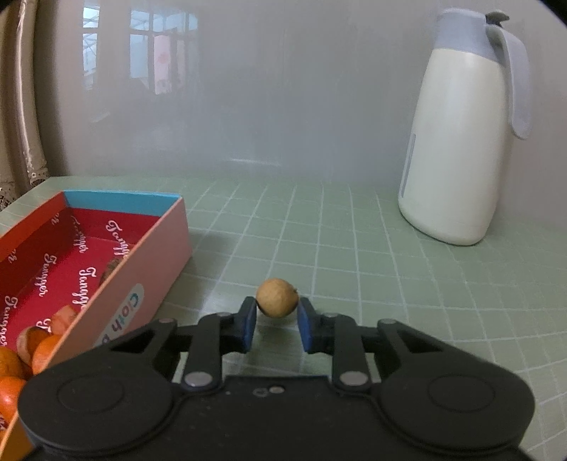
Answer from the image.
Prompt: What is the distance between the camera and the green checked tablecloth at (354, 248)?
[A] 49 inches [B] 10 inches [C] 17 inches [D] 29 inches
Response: [B] 10 inches

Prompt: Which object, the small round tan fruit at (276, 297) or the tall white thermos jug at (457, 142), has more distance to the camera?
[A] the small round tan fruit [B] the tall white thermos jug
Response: [B] the tall white thermos jug

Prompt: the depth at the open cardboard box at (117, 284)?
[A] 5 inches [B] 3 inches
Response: [A] 5 inches

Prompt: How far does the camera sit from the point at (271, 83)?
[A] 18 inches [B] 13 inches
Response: [B] 13 inches

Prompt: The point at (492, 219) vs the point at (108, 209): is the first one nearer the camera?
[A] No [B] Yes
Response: [A] No

